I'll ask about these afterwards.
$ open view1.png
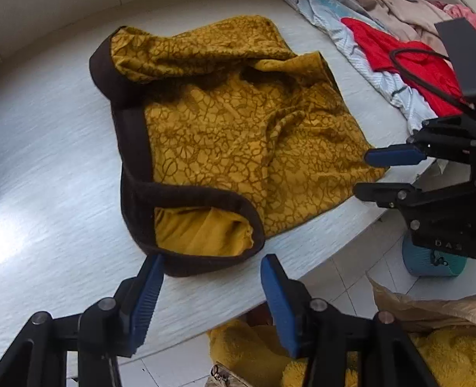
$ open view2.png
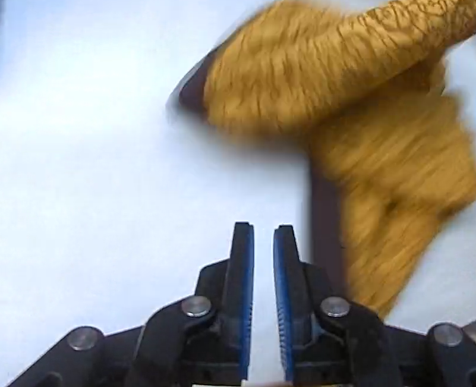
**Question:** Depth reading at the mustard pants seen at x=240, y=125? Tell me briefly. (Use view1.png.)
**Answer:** Estimated at 0.178 meters.

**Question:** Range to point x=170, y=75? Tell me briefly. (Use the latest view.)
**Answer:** About 0.188 meters from the camera.

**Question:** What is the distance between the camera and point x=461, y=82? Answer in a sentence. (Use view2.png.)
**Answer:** The camera is 0.262 meters from point x=461, y=82.

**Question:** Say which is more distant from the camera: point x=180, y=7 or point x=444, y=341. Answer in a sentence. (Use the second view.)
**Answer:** That would be point x=180, y=7.

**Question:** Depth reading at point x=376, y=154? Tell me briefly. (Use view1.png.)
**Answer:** 0.182 meters, roughly.

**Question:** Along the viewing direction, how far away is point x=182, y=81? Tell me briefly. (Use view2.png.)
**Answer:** About 0.188 meters.

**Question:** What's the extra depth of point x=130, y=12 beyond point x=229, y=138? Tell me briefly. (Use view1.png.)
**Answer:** 0.045 meters more distance.

